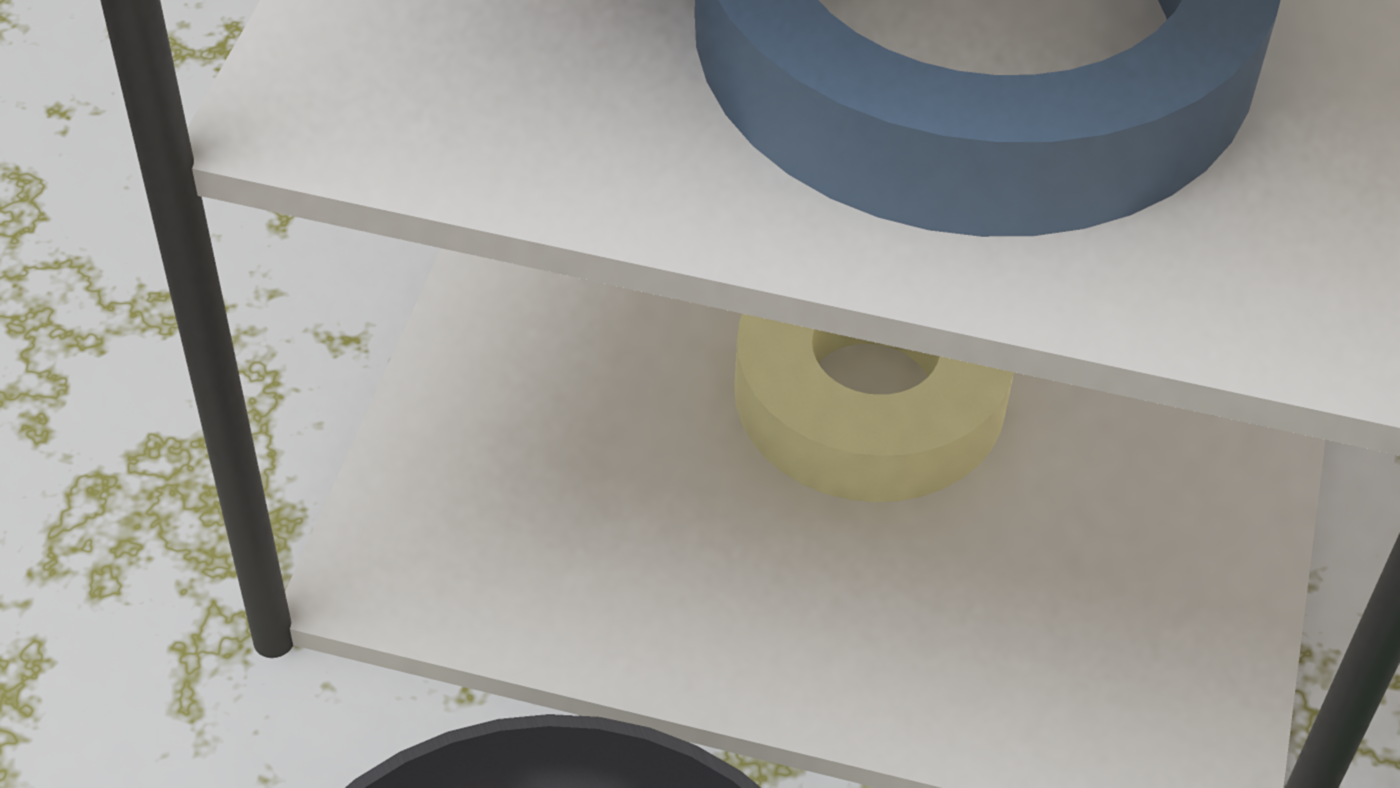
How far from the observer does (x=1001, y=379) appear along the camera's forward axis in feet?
1.868

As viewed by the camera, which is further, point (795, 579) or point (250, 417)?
point (250, 417)

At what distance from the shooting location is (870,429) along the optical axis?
0.559 m

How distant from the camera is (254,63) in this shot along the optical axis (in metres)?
0.439

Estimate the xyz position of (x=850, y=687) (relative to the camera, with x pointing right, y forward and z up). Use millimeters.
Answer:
(35, 536, -68)

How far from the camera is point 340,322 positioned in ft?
2.002

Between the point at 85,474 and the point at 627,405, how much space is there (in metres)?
0.136

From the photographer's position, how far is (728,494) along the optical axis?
0.569 metres

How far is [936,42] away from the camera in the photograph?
44.7cm

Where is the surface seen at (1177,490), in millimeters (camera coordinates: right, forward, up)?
(118, 573, -24)

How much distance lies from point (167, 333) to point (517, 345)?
9.3cm

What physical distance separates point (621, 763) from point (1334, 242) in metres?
0.189

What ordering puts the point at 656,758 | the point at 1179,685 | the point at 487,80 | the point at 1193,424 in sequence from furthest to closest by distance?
the point at 1193,424
the point at 1179,685
the point at 656,758
the point at 487,80

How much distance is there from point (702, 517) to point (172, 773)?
5.45 inches

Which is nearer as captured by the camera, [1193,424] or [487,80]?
[487,80]

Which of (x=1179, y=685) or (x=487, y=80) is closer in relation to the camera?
(x=487, y=80)

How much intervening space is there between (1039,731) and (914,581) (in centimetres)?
4.9

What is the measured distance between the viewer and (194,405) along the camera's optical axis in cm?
59.2

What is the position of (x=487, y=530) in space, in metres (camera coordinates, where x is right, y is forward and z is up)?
(-0.051, 0.561, -0.033)

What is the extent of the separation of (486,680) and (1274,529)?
0.195 metres

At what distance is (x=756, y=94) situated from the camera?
0.418m

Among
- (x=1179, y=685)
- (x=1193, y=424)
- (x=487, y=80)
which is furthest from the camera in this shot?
(x=1193, y=424)

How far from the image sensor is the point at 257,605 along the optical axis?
0.528 m
